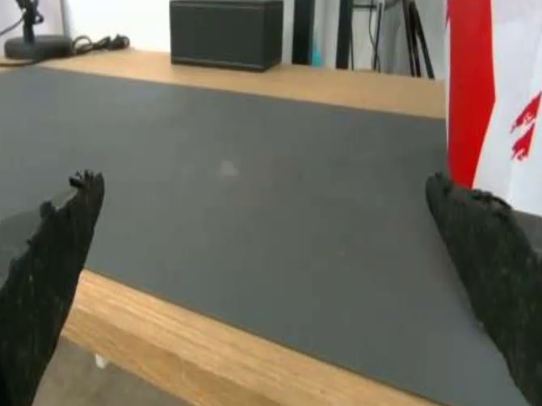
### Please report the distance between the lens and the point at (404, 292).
25.6 centimeters.

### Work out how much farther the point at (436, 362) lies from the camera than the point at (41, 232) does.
12.6 centimeters.

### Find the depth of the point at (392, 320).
23.6 centimeters.

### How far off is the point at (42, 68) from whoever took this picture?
72.3 centimeters.

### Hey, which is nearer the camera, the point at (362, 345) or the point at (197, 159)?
The point at (362, 345).

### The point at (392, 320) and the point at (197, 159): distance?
24.1 centimeters.

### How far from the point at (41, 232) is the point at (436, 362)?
19.6 centimeters.

